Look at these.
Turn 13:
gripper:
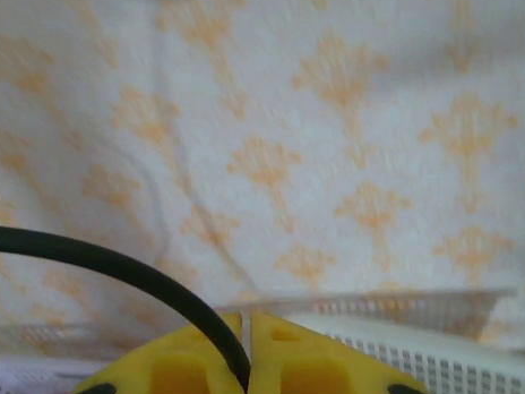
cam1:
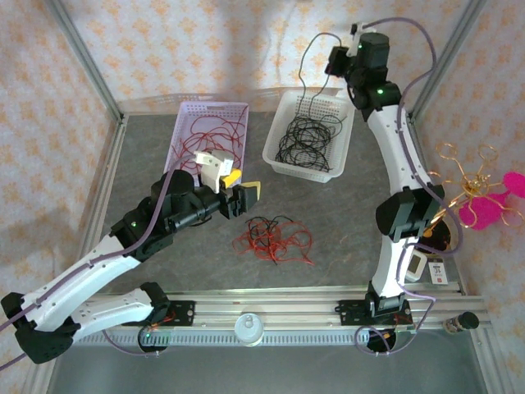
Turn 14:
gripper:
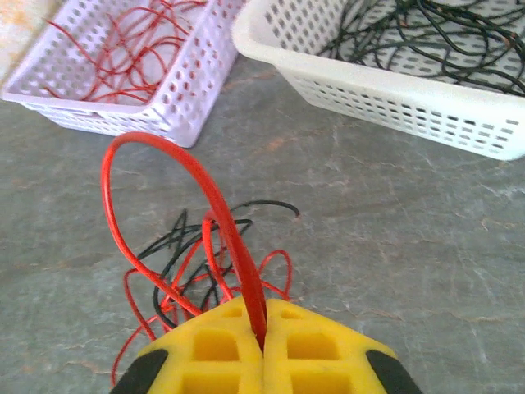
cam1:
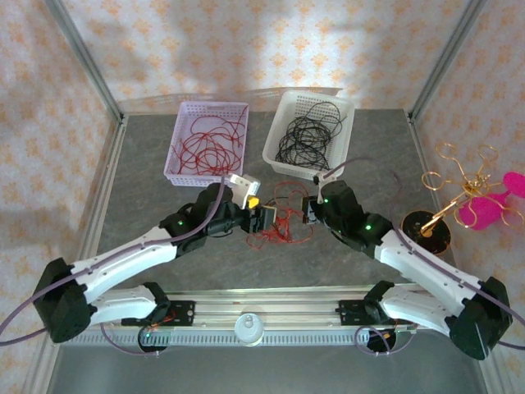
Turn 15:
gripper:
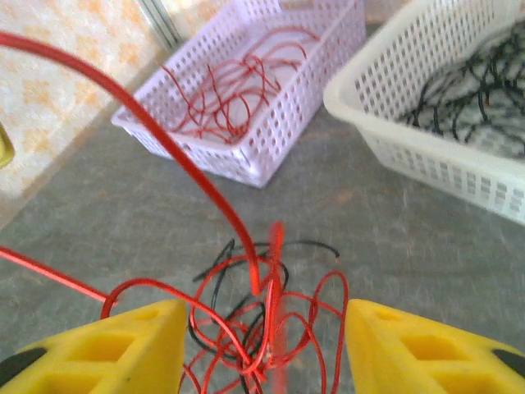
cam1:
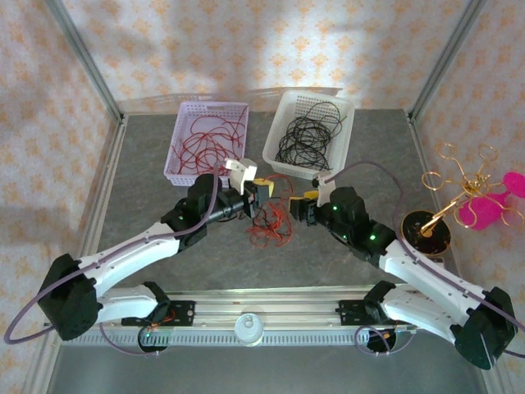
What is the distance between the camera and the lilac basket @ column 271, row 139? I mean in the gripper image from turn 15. 36.7 cm.
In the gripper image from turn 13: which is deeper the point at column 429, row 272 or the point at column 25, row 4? The point at column 429, row 272.
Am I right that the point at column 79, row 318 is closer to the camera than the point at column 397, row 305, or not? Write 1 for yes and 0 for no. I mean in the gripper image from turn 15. 0
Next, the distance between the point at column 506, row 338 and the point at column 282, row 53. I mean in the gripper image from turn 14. 24.1 cm.
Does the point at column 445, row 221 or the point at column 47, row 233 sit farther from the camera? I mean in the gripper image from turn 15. The point at column 47, row 233.
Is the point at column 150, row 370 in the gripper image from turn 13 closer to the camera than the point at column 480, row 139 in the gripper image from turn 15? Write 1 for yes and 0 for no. 1
